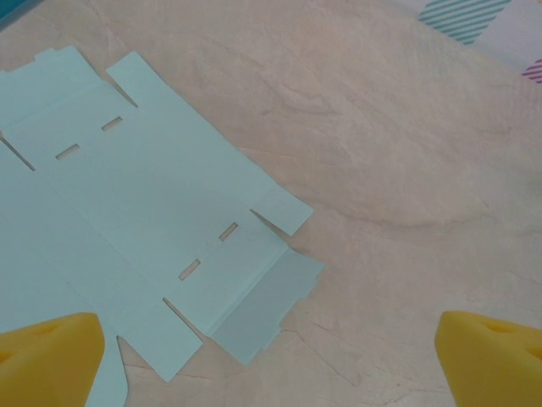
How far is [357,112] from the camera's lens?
0.37 m

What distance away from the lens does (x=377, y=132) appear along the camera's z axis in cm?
36.8

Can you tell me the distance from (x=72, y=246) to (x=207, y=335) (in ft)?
0.40

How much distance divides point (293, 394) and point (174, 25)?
1.245 feet

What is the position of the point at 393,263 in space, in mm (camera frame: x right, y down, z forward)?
(117, 54, 306)

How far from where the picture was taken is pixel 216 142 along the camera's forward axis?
0.32 m

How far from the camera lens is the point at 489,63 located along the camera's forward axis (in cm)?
47.1

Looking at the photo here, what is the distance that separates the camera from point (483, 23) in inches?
17.80

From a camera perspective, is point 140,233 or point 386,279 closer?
point 140,233

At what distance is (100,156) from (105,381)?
0.18 m

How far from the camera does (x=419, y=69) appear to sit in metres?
0.43

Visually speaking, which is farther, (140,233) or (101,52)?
(101,52)

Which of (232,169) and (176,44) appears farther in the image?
(176,44)

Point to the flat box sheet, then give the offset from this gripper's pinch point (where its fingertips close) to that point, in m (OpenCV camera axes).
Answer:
(144, 212), offset (-0.101, -0.029, 0.182)

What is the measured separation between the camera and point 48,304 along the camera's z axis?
232mm

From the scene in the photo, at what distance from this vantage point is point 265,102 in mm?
350

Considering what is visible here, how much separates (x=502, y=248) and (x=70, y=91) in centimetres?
45.2

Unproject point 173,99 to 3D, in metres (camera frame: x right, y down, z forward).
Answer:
(-0.091, -0.103, 0.326)
